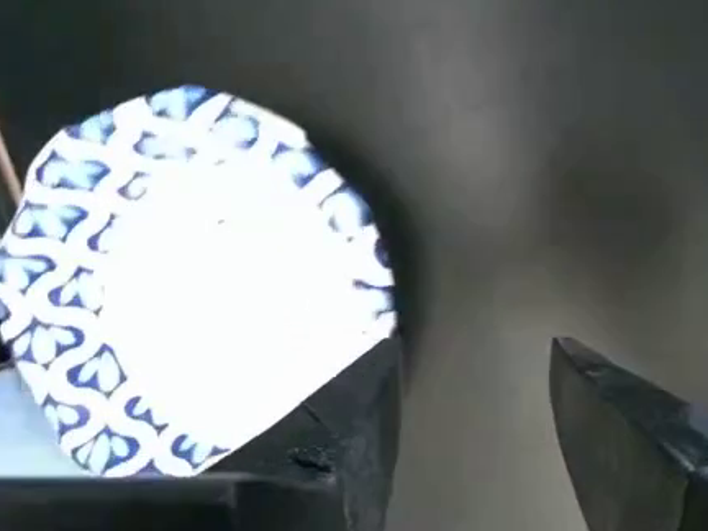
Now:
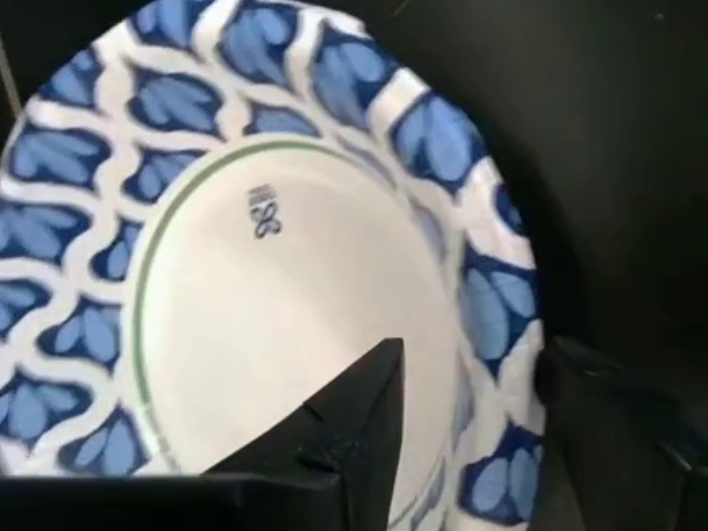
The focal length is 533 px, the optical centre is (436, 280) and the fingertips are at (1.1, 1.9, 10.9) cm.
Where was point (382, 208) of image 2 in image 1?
[305, 227]
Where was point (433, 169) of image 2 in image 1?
[340, 229]
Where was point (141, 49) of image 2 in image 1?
[149, 119]
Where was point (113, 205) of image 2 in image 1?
[107, 204]
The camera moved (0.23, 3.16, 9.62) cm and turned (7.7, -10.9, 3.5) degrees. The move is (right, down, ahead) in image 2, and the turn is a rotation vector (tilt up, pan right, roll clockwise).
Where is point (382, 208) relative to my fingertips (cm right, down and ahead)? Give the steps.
In image 1: (305, 227)
Lens distortion: small
Without the rotation = (305, 227) rotated by (-7.7, 10.9, -3.5) degrees = (409, 304)
Parallax in y = 304 − 208 = 96 px
Pixels from centre = 304 − 280 = 24 px
Depth = (focal length × move down − pixels from centre × move ahead) / parallax = (533 × 3.16 − 24 × 9.62) / 96 = (1684.28 − 230.88) / 96 = 1453.4 / 96 = 15.1 cm
Right of the camera = (x − centre x) × depth / focal length = (382 − 436) × 15.1 / 533 = -1.5 cm
Down from the camera = (y − centre y) × depth / focal length = (208 − 280) × 15.1 / 533 = -2.0 cm
Offset = (right, down, depth) − fingertips = (-1.5, -2.0, 15.1) − (1.1, 1.9, 10.9) = (-2.6, -3.9, 4.2) cm
Between the fingers? no
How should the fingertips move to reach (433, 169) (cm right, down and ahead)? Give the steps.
In image 1: (340, 229)
Lens distortion: small
Without the rotation = (340, 229) rotated by (-7.7, 10.9, -3.5) degrees = (442, 304)
Parallax in y = 304 − 169 = 135 px
Pixels from centre = 304 − 280 = 24 px
Depth = (focal length × move down − pixels from centre × move ahead) / parallax = (533 × 3.16 − 24 × 9.62) / 135 = (1684.28 − 230.88) / 135 = 1453.4 / 135 = 10.8 cm
Right of the camera = (x − centre x) × depth / focal length = (433 − 436) × 10.8 / 533 = -0.1 cm
Down from the camera = (y − centre y) × depth / focal length = (169 − 280) × 10.8 / 533 = -2.2 cm
Offset = (right, down, depth) − fingertips = (-0.1, -2.2, 10.8) − (1.1, 1.9, 10.9) = (-1.2, -4.1, -0.1) cm
Between the fingers? no
